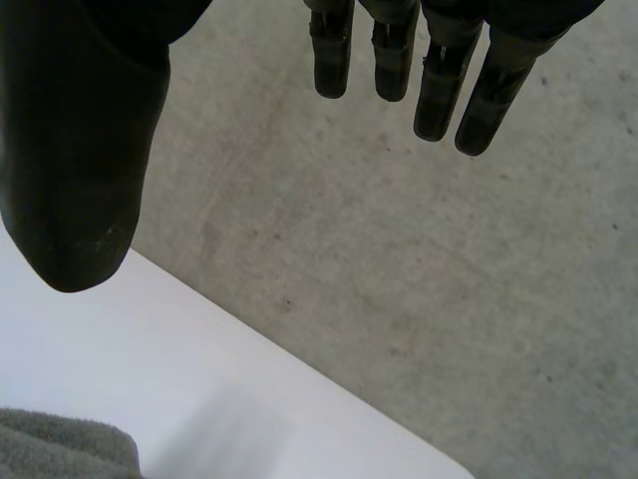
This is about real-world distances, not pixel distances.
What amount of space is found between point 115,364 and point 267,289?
0.955ft

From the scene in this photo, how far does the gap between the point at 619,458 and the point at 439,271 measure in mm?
418

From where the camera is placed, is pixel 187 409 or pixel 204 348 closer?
pixel 187 409

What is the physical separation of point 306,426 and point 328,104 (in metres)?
0.490

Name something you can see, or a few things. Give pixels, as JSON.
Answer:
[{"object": "towel", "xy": [61, 449]}]

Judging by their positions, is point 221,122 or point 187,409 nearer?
point 187,409

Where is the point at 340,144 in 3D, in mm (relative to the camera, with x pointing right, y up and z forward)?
(41, 152, 649)

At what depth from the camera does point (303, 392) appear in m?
0.609

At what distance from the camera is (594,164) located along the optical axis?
1.919 ft

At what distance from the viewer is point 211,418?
45.1cm

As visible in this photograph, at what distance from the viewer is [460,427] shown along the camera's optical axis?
0.669 metres

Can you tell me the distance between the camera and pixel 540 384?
0.639 m

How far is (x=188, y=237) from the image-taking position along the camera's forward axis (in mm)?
711

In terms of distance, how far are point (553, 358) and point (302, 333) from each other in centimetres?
41.5

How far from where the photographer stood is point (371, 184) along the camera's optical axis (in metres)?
0.648

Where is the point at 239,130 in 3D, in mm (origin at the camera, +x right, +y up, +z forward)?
(-130, 182, 674)

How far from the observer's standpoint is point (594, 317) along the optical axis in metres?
0.613
